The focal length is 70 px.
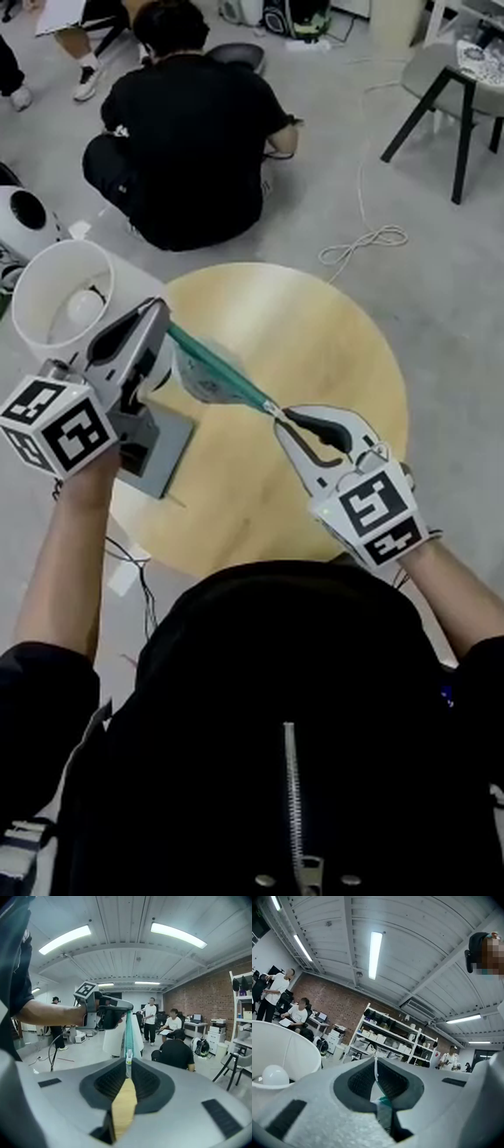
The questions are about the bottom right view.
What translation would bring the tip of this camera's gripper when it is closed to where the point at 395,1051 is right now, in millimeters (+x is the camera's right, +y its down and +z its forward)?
(582, 943, 2244)

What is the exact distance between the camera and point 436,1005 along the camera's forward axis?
2.23m

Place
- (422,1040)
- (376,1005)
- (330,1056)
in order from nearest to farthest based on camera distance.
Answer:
(330,1056) → (422,1040) → (376,1005)

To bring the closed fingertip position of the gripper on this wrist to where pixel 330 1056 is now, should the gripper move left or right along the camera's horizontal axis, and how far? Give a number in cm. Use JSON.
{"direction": "left", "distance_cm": 141.1}

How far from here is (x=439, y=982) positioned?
144.2cm

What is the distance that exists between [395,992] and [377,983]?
2.387 ft

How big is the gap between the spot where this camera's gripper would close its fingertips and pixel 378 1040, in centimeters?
216.5

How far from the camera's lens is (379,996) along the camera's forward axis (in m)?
3.02

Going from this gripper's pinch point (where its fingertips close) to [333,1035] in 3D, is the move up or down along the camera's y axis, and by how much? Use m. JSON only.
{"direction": "down", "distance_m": 0.393}

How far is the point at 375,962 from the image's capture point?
1328 millimetres

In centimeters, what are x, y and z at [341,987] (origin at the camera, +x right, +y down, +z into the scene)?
(-158.6, -151.1, 288.8)

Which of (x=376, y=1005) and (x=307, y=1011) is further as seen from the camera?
(x=376, y=1005)

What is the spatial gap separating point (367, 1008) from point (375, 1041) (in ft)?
3.42

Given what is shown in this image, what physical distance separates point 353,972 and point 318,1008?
2092 mm

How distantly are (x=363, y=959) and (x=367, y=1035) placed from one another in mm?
2244

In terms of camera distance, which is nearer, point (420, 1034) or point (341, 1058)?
point (341, 1058)

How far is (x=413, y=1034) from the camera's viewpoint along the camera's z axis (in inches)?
108.27

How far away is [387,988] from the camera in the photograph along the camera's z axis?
2.67 metres

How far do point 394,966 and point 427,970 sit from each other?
0.82m

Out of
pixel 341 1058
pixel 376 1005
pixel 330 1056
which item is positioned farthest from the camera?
pixel 376 1005

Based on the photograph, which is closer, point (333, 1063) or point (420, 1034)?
point (333, 1063)

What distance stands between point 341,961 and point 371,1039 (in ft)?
9.28

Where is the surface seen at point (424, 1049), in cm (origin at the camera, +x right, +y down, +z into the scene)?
(204.6, 121.5, 291.0)

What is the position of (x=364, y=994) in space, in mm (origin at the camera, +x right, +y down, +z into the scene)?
(-591, -1184, 2998)

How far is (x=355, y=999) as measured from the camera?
290.6 centimetres

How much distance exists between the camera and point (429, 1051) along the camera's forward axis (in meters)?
2.62

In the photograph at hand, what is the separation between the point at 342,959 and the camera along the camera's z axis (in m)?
1.86
